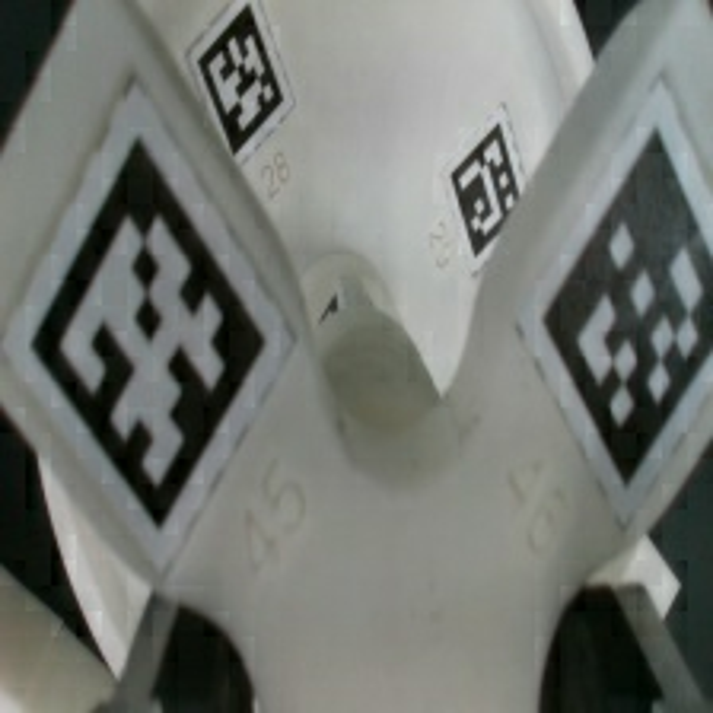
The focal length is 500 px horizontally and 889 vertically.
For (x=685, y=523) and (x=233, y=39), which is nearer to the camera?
(x=233, y=39)

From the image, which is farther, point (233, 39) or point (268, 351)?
point (233, 39)

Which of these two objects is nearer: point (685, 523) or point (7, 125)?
point (7, 125)

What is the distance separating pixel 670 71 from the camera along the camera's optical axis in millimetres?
61

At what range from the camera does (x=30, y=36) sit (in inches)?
6.35

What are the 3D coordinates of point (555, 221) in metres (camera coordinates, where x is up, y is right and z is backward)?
(0.009, 0.024, -0.063)

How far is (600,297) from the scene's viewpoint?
2.55 inches

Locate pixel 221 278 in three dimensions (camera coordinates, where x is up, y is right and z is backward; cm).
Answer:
(0.5, -1.7, -6.0)

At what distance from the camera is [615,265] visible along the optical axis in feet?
0.211

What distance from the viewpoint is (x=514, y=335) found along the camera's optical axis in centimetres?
6.5

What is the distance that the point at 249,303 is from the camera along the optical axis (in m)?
0.061

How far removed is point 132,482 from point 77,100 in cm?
2.6

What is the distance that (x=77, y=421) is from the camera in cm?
6.1

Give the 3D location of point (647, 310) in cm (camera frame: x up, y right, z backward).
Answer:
(0.3, 3.7, -6.6)

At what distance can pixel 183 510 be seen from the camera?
65 millimetres

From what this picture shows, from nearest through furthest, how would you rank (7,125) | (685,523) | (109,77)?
(109,77)
(7,125)
(685,523)

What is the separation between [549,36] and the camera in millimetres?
175

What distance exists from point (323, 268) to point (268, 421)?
11.0 cm

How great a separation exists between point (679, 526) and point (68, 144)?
23.7cm

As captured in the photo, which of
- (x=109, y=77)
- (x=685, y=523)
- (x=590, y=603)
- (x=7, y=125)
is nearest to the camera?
(x=109, y=77)

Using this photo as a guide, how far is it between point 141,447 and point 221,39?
123 millimetres

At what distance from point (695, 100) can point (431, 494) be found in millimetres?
43

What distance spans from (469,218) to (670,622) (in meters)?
0.139
